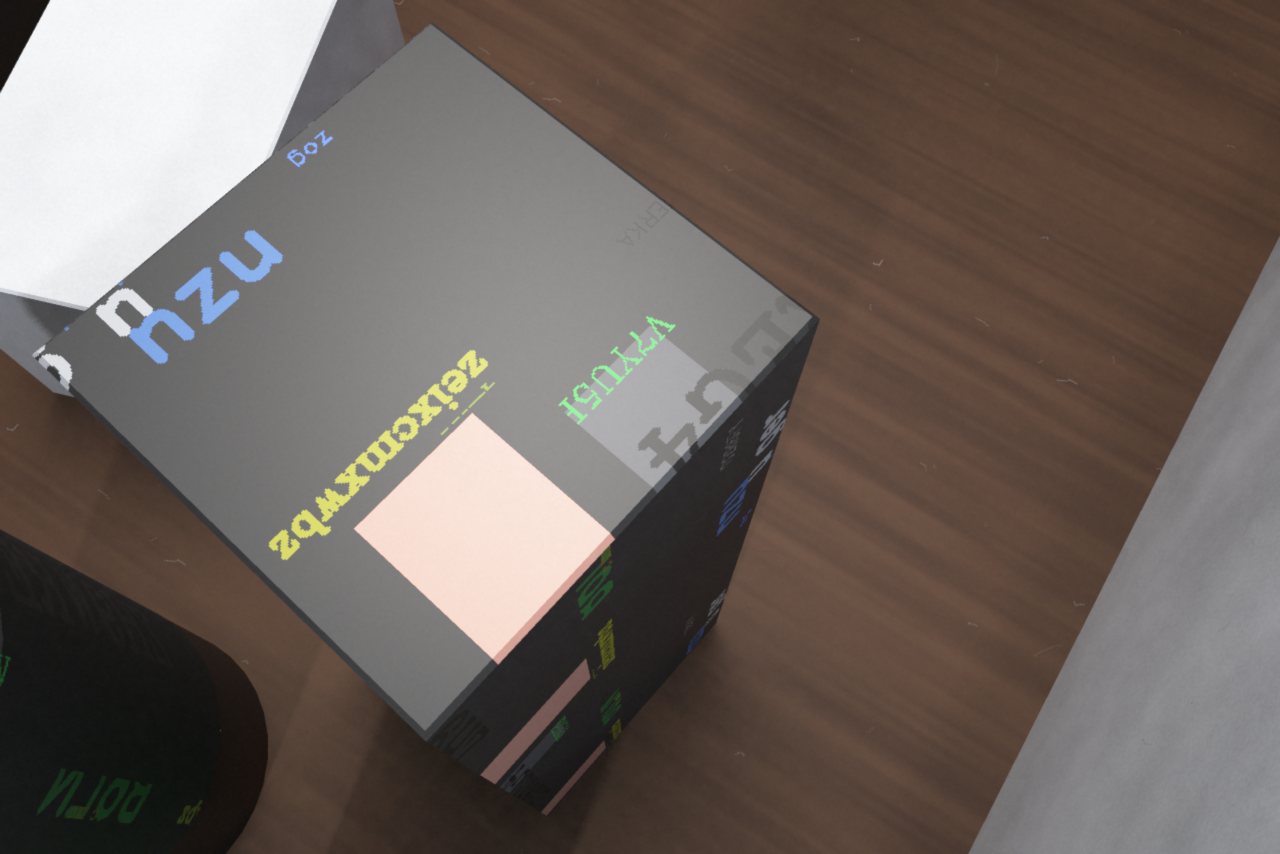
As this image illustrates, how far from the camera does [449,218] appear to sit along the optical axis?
15.3 centimetres

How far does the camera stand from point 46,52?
308 millimetres

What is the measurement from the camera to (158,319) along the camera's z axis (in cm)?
14.7

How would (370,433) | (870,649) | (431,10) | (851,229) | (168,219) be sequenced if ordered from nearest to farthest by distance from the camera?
(370,433), (168,219), (870,649), (851,229), (431,10)

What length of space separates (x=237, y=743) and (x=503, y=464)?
194 millimetres

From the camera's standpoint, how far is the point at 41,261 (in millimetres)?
285

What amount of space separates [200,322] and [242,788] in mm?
195

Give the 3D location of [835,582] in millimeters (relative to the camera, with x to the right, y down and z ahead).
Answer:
(58, 46, 338)

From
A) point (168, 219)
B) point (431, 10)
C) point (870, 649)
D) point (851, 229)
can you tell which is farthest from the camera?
point (431, 10)

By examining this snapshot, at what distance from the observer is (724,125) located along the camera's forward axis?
15.63 inches

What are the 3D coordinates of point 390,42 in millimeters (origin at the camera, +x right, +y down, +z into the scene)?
(-80, -123, 363)

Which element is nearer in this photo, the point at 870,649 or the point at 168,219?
the point at 168,219

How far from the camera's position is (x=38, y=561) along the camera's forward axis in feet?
0.714

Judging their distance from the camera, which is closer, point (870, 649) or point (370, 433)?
point (370, 433)

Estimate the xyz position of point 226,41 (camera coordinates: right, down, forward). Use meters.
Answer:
(-0.113, -0.105, 0.310)

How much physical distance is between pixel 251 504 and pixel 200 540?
222 mm

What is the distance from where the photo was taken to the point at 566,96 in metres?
0.401

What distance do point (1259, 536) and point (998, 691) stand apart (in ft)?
0.350

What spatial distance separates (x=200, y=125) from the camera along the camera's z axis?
30.0 cm

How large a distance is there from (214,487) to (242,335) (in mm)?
21

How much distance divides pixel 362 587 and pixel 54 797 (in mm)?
115

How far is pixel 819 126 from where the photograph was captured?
39.7 centimetres

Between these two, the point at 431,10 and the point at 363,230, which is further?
the point at 431,10
